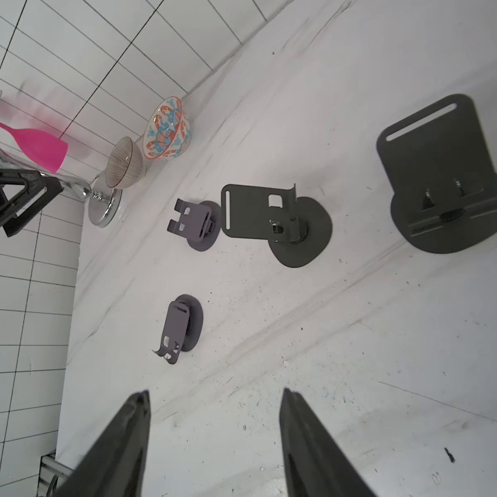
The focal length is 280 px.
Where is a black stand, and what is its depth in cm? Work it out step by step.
Pixel: (268, 214)
Edge pixels: (221, 190), (326, 245)
Size in pixels = √((326 - 221)² + (245 - 190)²) = 119 px
Real size ≈ 13.9 cm
Distance = focal length · real size / size in pixels = 280 · 13.9 / 119 = 32.7 cm
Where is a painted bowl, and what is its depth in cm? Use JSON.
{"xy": [169, 112], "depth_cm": 56.6}
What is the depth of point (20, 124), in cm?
71.4
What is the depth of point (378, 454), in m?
0.252
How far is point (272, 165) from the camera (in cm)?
40.6
